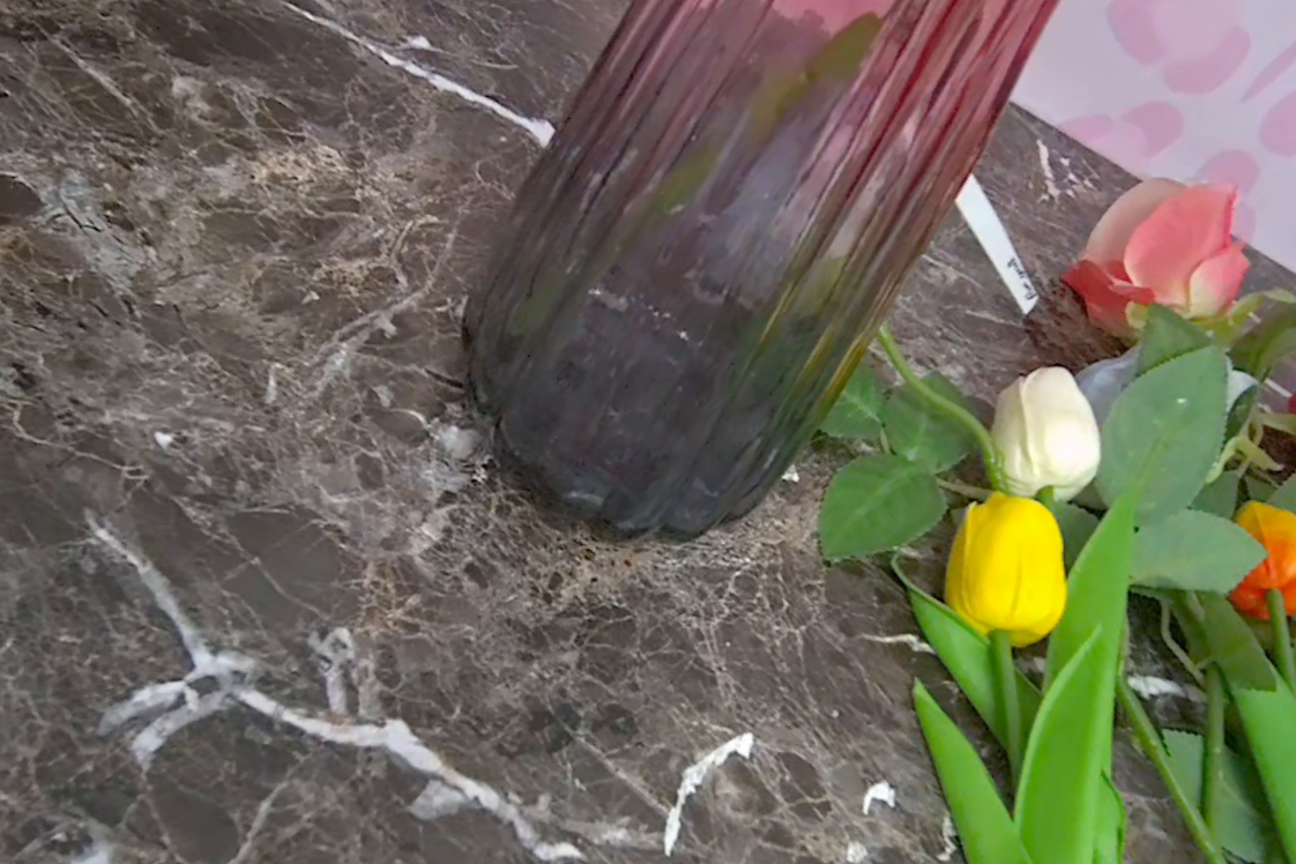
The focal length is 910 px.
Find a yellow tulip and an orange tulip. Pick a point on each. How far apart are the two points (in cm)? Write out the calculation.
Yellow tulip: pixel (1010, 563), depth ≈ 27.8 cm
Orange tulip: pixel (1288, 574), depth ≈ 32.3 cm
Difference across the image ≈ 12.0 cm
Depth difference = 32.3 - 27.8 = 4.5 cm
Straight-line distance = sqrt(difference across the image^2 + depth difference^2) = sqrt(12.0^2 + 4.5^2) = 12.8 cm
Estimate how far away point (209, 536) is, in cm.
22.5
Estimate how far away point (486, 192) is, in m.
0.310
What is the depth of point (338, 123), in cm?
29.9
